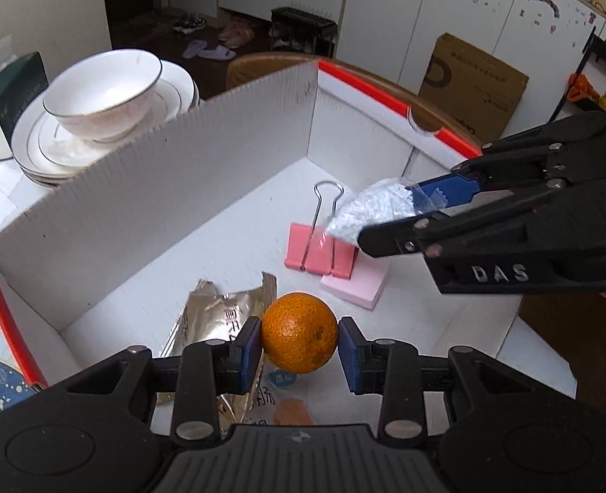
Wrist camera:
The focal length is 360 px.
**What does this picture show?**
Black robot grippers are working over an open white box with red edges that holds a few small items, with stacked white dishes beside it and a cardboard box in the background.

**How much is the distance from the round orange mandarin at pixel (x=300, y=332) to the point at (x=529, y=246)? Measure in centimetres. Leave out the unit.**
9.0

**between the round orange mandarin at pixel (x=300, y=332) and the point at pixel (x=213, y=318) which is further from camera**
point at pixel (x=213, y=318)

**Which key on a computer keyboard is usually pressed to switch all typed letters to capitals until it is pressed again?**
Caps Lock

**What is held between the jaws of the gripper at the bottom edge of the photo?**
A small orange fruit

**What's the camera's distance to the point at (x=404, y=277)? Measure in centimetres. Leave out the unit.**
27.8

